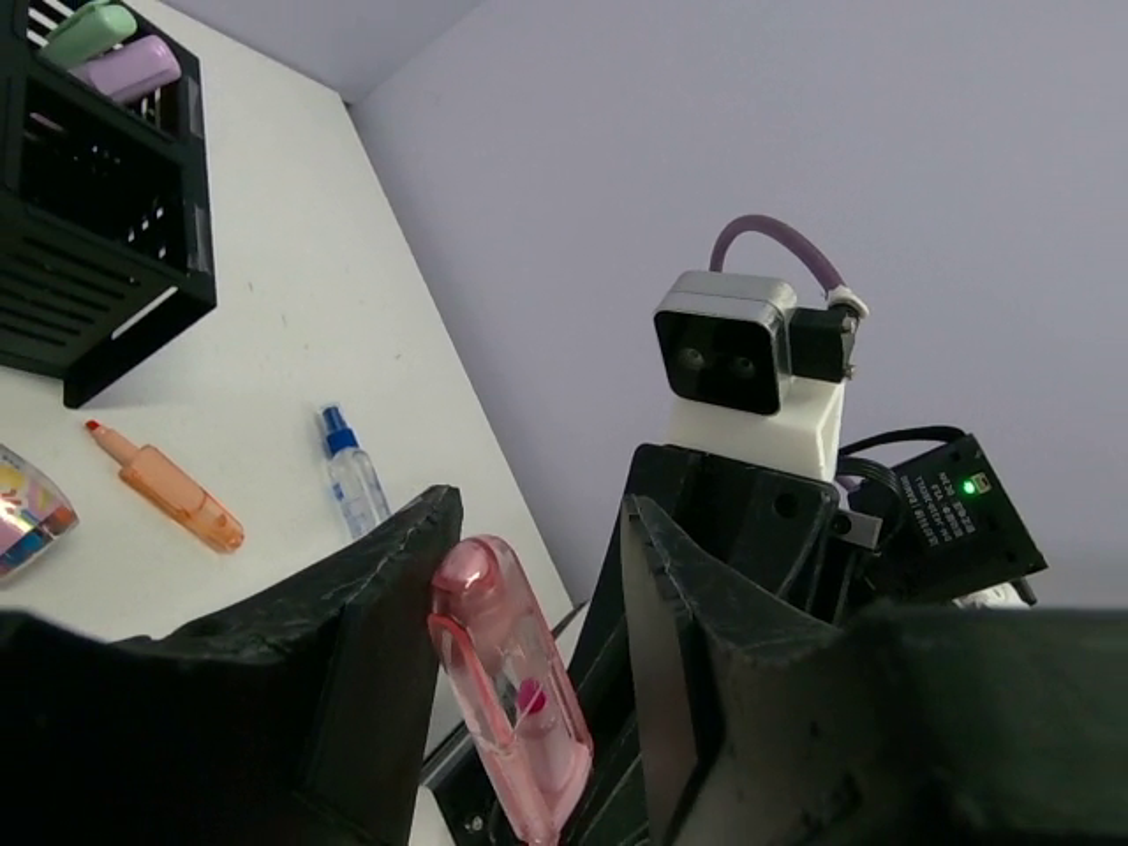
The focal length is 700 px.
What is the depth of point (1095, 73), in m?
0.614
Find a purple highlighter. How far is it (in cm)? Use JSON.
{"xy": [133, 67], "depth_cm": 37.5}
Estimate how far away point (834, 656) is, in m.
0.040
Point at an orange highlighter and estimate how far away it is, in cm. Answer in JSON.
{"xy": [168, 485], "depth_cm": 41.5}
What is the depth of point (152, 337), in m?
0.372
